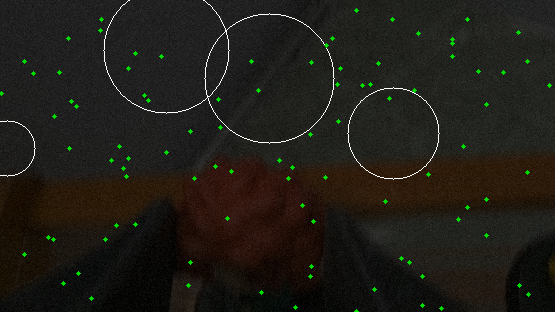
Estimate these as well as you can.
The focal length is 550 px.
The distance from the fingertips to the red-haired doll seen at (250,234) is 1.7 centimetres.
